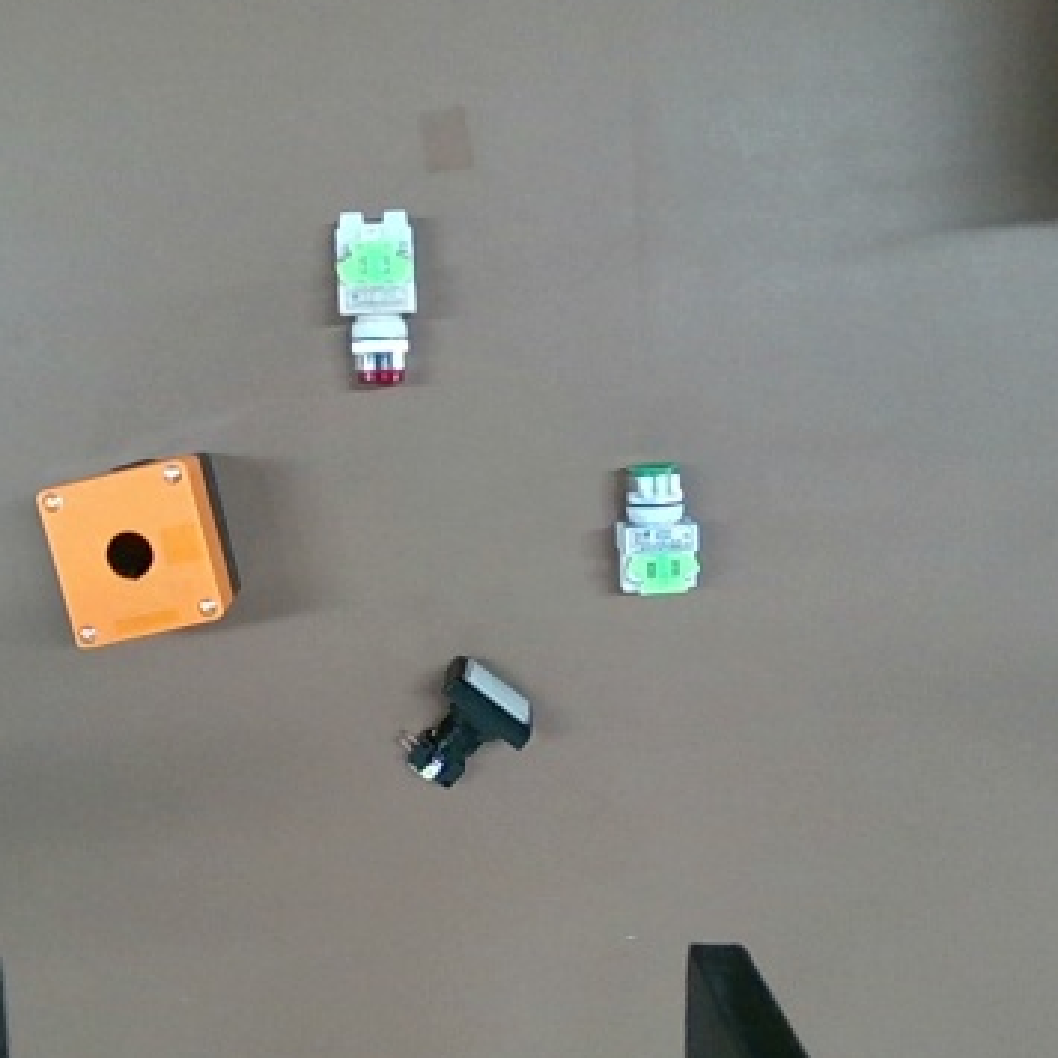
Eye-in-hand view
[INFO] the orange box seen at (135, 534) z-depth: 54 centimeters
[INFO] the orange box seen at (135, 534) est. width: 8 centimeters
